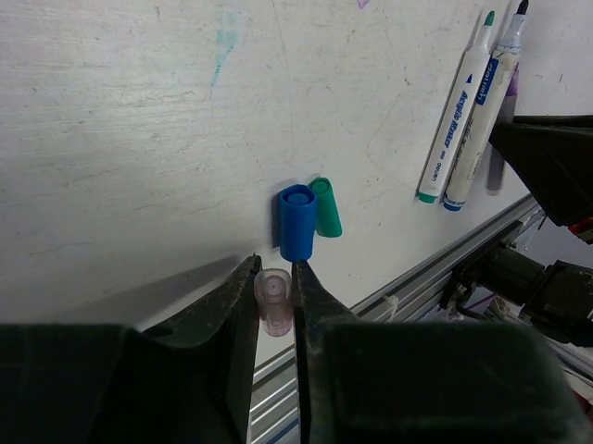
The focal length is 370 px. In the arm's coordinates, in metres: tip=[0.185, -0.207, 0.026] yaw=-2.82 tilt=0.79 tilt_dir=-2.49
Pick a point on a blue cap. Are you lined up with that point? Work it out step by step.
Blue cap: pixel (297, 199)
Where the gripper would land if lowered straight down: (254, 249)
Error right in the image ~ 0.019 m
Error up in the image ~ 0.021 m
Image right, in the arm's axes = (cos(yaw), sin(yaw)) = (cos(-2.82), sin(-2.82)) = (-0.949, -0.316)
Image up, in the arm's axes = (-sin(yaw), cos(yaw)) = (0.316, -0.949)
Move = error right * image right + error up * image up = 0.019 * (-0.949, -0.316) + 0.021 * (0.316, -0.949) = (-0.011, -0.026) m
New position = tip + move = (0.185, -0.207) + (-0.011, -0.026) = (0.174, -0.233) m
Distance to move = sqrt((-0.011)**2 + (-0.026)**2) = 0.028 m
Lined up (within 0.02 m)? 0.028 >= 0.02, so no
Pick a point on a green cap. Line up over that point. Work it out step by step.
Green cap: pixel (328, 224)
Where the gripper would land if lowered straight down: (254, 249)
Error right in the image ~ 0.035 m
Error up in the image ~ 0.001 m
Image right, in the arm's axes = (cos(yaw), sin(yaw)) = (cos(-2.82), sin(-2.82)) = (-0.949, -0.316)
Image up, in the arm's axes = (-sin(yaw), cos(yaw)) = (0.316, -0.949)
Move = error right * image right + error up * image up = 0.035 * (-0.949, -0.316) + 0.001 * (0.316, -0.949) = (-0.033, -0.012) m
New position = tip + move = (0.185, -0.207) + (-0.033, -0.012) = (0.152, -0.219) m
Distance to move = sqrt((-0.033)**2 + (-0.012)**2) = 0.035 m
Lined up to begin with (within 0.02 m)? 0.035 >= 0.02, so no
